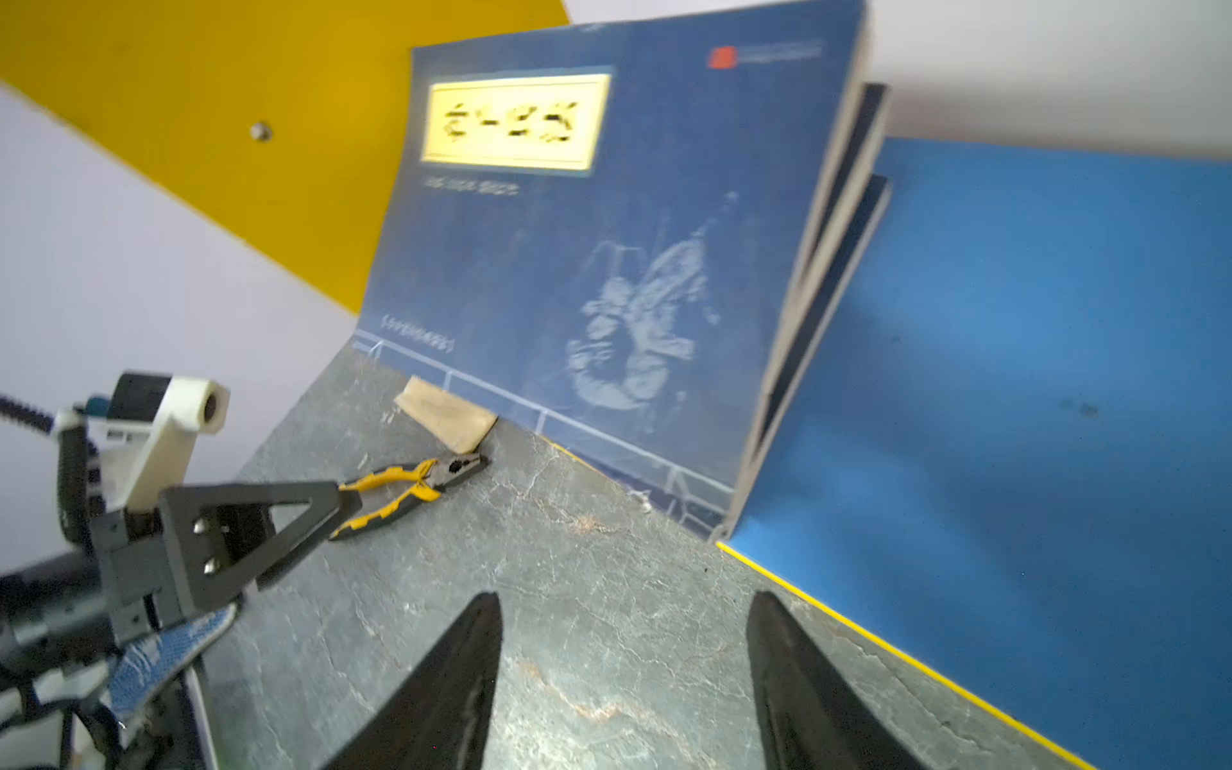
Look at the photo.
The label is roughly 3cm across.
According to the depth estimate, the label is 17cm from the camera.
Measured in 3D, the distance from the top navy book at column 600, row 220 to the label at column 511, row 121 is 6cm.
